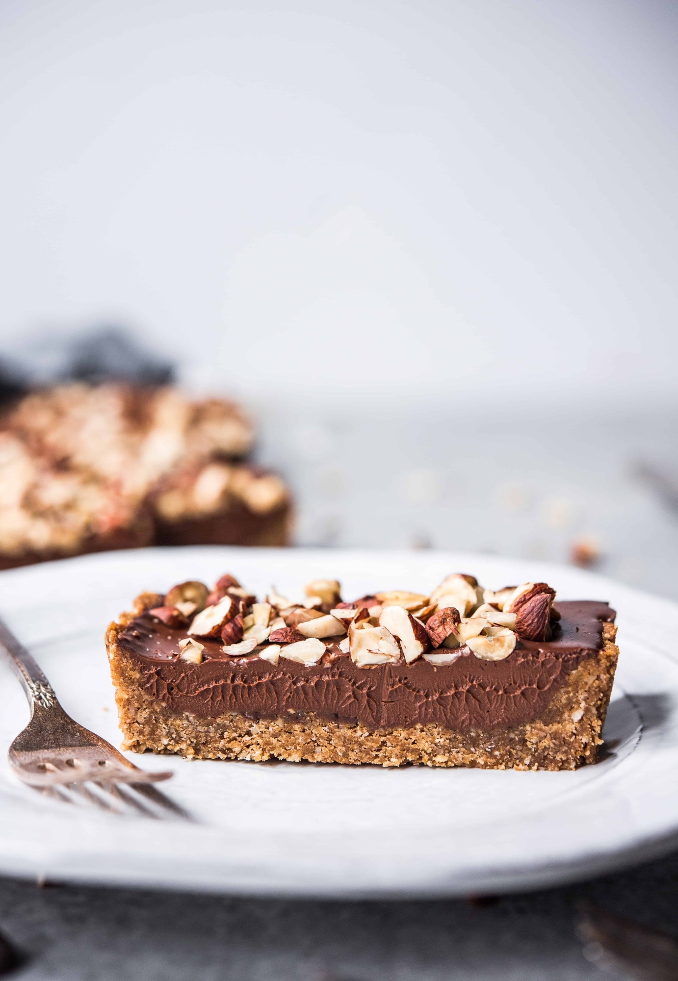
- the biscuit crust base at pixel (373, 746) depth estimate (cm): 31.1
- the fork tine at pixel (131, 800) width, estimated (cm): 0.4
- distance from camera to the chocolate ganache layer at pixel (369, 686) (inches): 12.2
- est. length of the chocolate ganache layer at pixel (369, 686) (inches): 4.1
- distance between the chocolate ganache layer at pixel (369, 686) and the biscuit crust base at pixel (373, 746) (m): 0.014
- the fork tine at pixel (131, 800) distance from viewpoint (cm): 27.8
